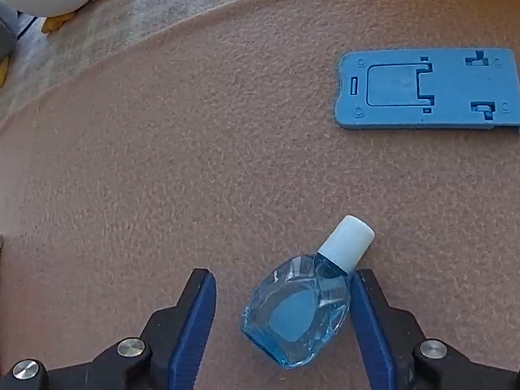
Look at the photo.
- To grasp the small blue bottle, what opening width is needed in centimeters?
- 2.6 cm.
- Longest visible extent of the small blue bottle in centimeters?
- 5.4 cm.
